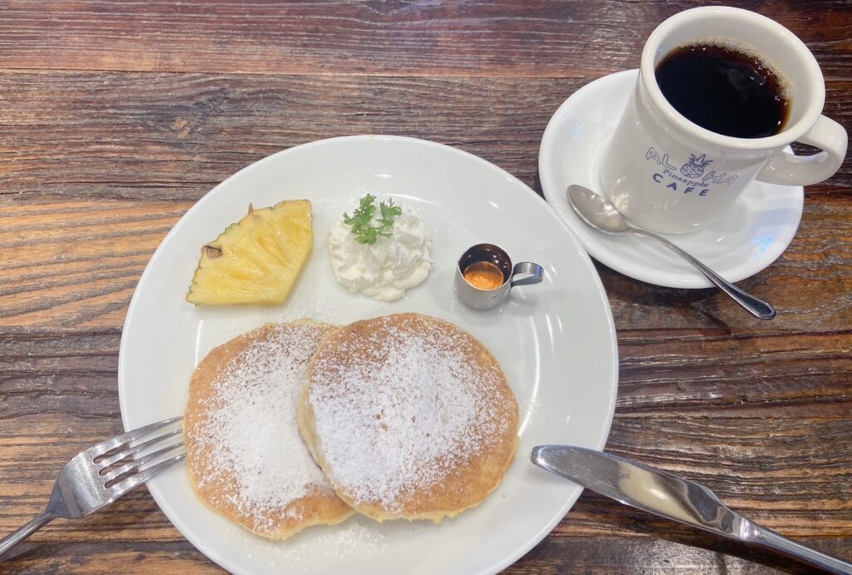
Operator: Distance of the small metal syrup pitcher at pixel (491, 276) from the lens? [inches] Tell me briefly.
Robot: Around 16.2 inches.
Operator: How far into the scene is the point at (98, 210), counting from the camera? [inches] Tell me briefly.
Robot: Roughly 17.5 inches.
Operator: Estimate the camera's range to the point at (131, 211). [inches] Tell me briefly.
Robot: Around 17.5 inches.
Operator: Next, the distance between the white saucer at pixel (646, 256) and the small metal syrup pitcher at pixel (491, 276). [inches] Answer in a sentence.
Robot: They're about 3.5 inches apart.
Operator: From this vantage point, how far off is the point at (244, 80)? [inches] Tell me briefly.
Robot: Estimated at 19.2 inches.
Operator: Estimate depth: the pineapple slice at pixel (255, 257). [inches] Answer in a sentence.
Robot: The camera is 16.0 inches from the pineapple slice at pixel (255, 257).
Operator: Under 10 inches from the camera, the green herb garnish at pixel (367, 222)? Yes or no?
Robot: no
